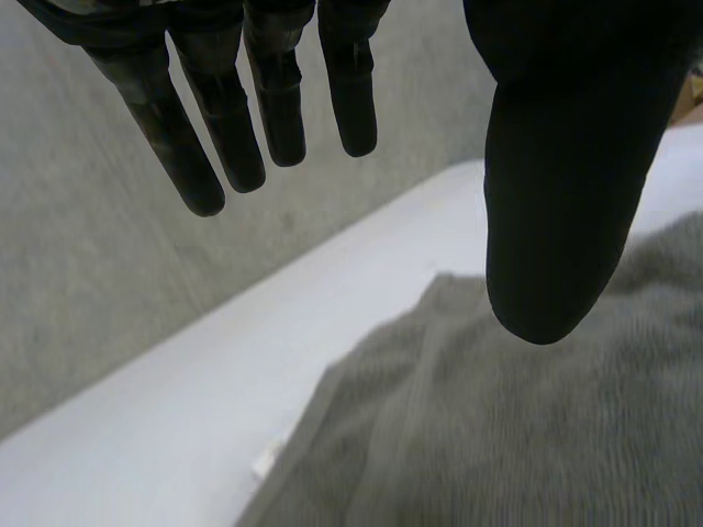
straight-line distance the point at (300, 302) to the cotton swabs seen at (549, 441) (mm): not in the image
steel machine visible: N
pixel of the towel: (494, 429)
